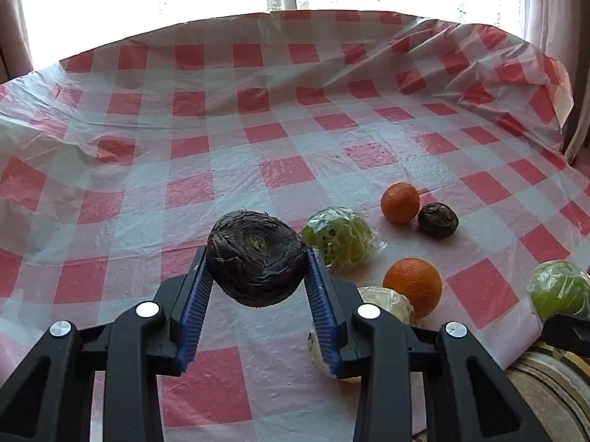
Input: How far away from the viewer does the red-and-white checked plastic cloth seen at column 97, row 167 sit, in mm? Digits only.
Output: 367
Input: Could you tell me whether the dark fruit seen at column 255, row 256 would fit into a gap 20mm wide? (yes/no)
Output: No
Input: Give the depth of the green fruit seen at column 341, row 232 relative to the camera. Give it in mm. Digits only.
Output: 215
